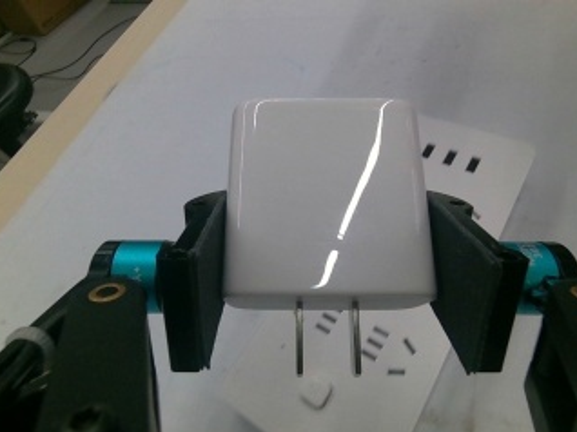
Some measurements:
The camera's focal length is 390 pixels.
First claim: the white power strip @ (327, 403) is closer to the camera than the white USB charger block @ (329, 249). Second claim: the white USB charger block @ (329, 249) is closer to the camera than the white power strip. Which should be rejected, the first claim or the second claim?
the first claim
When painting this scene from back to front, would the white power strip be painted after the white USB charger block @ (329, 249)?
no
